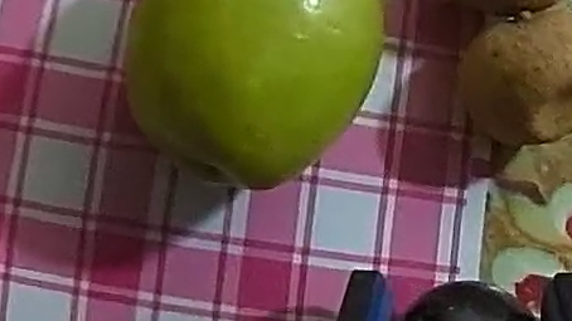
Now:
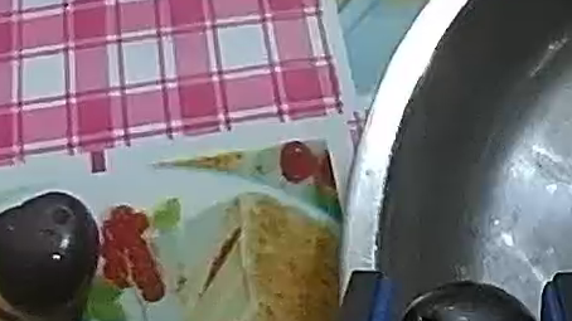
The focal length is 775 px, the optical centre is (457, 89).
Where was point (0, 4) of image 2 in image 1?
out of view
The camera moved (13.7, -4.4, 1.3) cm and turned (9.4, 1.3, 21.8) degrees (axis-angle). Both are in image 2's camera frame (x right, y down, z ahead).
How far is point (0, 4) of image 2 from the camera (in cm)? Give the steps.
Match in image 1: out of view, so can't triangulate
Estimated depth ≈ 17.9 cm
